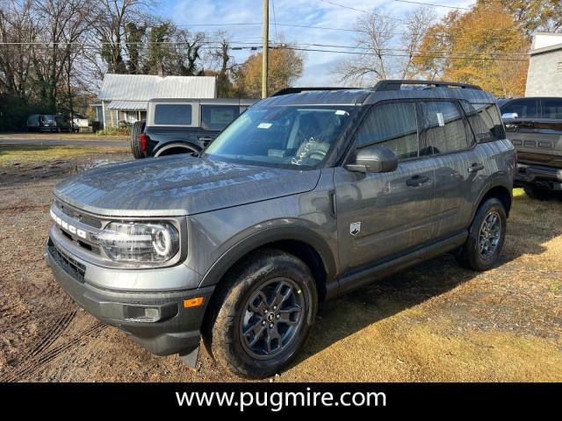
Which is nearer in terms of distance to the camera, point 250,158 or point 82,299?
point 82,299

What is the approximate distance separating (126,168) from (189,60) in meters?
48.4

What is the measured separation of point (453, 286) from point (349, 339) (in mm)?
1637

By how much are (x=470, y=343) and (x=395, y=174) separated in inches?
56.7

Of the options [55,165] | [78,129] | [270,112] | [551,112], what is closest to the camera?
[270,112]

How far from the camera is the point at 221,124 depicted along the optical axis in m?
9.41

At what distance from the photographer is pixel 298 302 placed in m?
2.85

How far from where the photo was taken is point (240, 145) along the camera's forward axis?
3.56 m

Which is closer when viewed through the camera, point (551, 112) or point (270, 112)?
point (270, 112)

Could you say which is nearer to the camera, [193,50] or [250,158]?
[250,158]

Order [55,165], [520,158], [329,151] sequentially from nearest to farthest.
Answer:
[329,151]
[520,158]
[55,165]

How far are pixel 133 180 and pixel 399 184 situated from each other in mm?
2019

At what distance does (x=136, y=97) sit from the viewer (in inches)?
1441

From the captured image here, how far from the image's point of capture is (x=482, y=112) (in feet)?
14.5

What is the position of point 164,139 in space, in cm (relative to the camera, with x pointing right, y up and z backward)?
(-254, 156, -895)

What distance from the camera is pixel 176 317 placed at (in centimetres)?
227

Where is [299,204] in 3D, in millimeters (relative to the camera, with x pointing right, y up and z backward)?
(124, 37, -2689)

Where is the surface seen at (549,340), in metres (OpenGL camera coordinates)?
(2.12, -1.03, -3.25)

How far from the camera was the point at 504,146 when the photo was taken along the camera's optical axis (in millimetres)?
4629

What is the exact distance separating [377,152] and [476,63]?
127 ft

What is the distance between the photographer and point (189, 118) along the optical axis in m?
9.41

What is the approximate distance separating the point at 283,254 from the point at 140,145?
23.9 ft

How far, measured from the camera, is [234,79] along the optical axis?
172 feet
